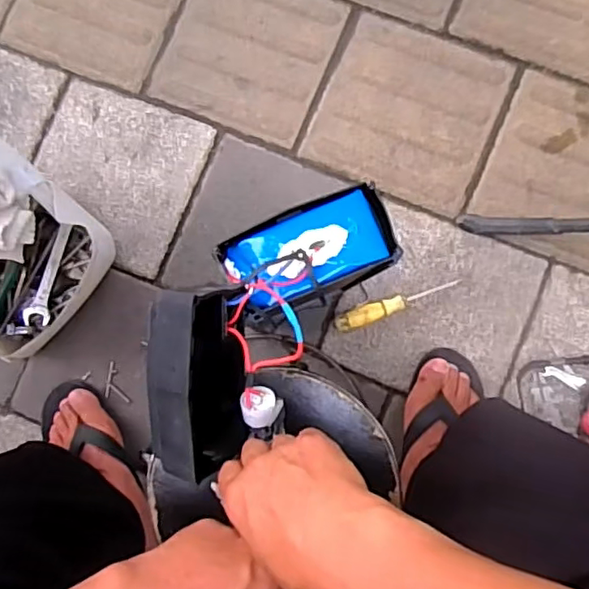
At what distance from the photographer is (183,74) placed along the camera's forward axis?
0.863 metres

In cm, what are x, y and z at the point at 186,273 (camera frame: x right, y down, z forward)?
(-16.2, -3.3, 85.0)

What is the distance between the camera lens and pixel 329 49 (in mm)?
881

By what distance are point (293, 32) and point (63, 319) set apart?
540mm

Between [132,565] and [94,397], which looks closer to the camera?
[132,565]

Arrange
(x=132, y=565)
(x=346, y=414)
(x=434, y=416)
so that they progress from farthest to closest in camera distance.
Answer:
(x=434, y=416), (x=346, y=414), (x=132, y=565)

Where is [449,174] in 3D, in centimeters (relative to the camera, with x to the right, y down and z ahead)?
(21.5, -17.2, 87.4)

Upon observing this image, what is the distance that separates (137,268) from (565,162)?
62.4 centimetres

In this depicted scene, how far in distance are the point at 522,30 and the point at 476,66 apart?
0.081 metres

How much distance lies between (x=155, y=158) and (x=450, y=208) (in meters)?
0.432

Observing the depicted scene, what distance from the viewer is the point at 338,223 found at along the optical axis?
539mm

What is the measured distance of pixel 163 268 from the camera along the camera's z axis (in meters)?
0.841

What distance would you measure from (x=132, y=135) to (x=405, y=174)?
15.90 inches

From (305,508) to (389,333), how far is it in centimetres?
49.5

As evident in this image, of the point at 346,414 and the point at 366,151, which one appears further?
the point at 366,151

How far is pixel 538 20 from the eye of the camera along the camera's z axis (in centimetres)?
88.1

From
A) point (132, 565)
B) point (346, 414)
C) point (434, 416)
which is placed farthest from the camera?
point (434, 416)

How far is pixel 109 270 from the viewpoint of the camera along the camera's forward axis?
806 millimetres

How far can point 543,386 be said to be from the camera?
0.849 metres

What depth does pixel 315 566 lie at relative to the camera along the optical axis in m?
0.360

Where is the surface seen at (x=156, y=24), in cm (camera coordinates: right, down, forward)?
(-21.4, -41.3, 86.7)

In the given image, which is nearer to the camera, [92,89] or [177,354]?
[177,354]

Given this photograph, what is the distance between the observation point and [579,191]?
0.884 metres
